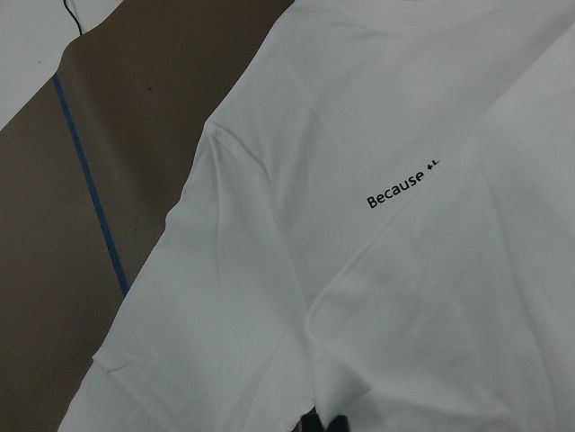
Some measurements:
The camera is separated from point 327,47 by 34.4 cm.
From the lens, point 476,67 is about 29.0 cm away.
The distance separating point 124,170 and point 513,71 is roughly 36.8 cm.
The distance from the camera to point 22,56 is 72.1 cm.
